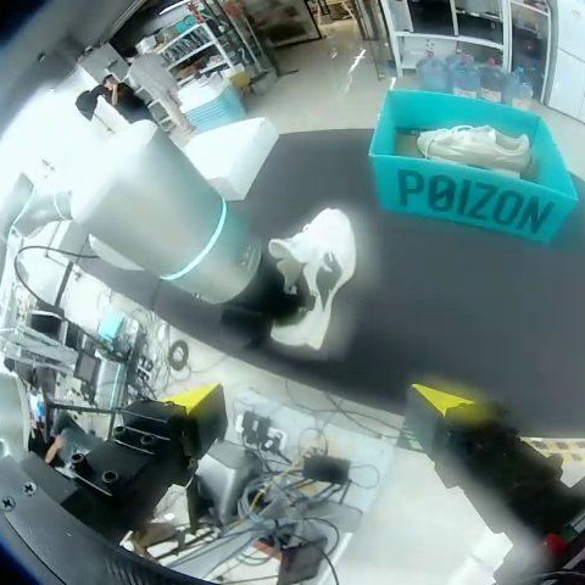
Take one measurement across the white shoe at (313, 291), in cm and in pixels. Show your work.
Real span ≈ 24.9 cm
Edge pixels: (312, 221), (315, 349)
Apparent span = √((315 − 312)² + (349 − 221)²) = 128 px
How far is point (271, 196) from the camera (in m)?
0.65
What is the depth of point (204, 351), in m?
1.48
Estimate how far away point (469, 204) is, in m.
0.41
